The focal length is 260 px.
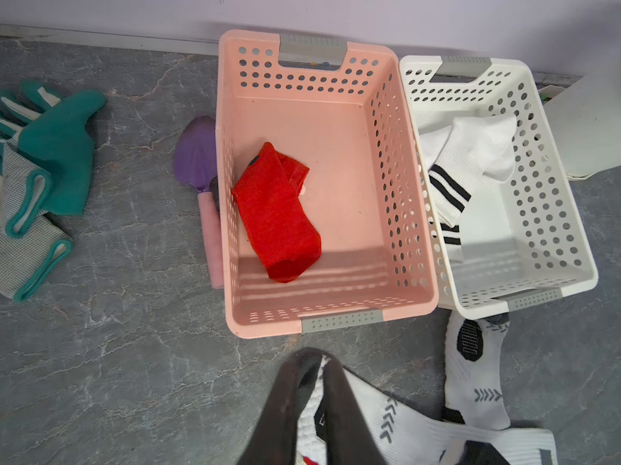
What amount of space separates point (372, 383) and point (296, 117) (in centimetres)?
34.0

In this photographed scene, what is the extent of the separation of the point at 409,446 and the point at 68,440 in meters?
0.357

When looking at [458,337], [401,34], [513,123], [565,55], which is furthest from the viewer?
[565,55]

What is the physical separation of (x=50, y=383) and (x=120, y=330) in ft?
0.239

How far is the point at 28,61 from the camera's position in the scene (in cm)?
30.4

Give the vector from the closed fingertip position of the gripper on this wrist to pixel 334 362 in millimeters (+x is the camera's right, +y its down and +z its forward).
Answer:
(10, -6, -2)

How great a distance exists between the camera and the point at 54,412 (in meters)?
0.252

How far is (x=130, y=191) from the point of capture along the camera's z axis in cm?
30.4

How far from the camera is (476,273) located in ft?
1.252

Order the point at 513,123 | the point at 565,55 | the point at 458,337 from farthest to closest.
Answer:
the point at 565,55, the point at 513,123, the point at 458,337

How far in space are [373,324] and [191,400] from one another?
223 millimetres

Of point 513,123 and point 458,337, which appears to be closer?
point 458,337

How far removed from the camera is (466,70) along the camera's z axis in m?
0.356

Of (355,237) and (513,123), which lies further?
(513,123)

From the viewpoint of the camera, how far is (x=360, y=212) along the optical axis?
359 millimetres

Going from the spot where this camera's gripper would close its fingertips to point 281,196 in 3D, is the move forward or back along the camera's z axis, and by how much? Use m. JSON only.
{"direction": "forward", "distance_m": 0.210}

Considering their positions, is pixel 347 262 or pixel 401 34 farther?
pixel 401 34

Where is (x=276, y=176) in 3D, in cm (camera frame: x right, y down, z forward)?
(-4.0, -6.3, 30.9)

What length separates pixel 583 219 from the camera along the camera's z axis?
0.450 m

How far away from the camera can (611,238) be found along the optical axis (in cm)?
45.7

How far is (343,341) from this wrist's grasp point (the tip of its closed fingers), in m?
0.246

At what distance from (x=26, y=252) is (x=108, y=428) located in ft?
0.607

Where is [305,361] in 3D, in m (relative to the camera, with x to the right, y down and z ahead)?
(-0.006, 0.143, 0.310)

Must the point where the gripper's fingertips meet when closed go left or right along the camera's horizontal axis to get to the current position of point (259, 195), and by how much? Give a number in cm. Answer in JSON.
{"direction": "left", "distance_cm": 5.6}

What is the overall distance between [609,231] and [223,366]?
64.9 centimetres

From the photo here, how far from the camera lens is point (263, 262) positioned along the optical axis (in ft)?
0.984

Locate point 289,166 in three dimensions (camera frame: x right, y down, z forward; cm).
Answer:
(-2.8, -8.0, 33.7)
